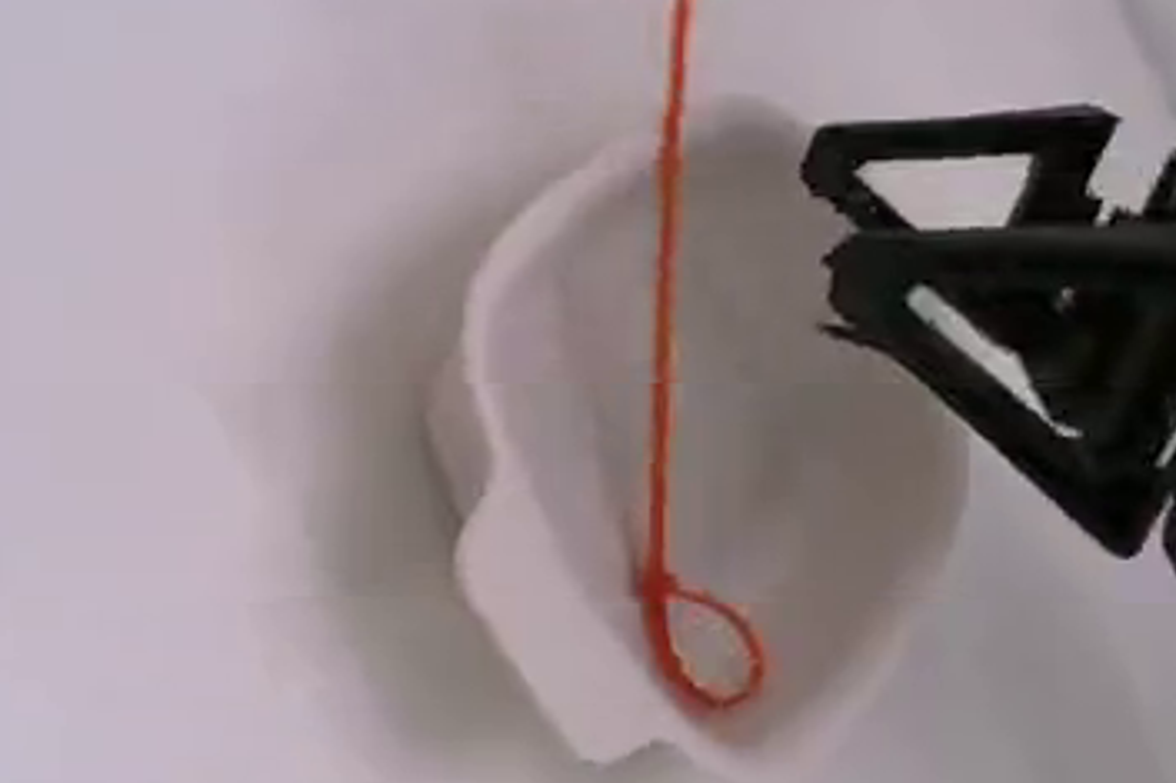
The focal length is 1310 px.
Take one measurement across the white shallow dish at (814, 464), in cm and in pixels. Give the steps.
Actual span ~ 14.5 cm
Edge pixels: (547, 195), (834, 744)
Apparent span = sqrt((834 - 547)**2 + (744 - 195)**2) = 619 px
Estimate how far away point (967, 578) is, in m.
0.473
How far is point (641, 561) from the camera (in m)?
0.342
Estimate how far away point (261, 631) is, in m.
0.257
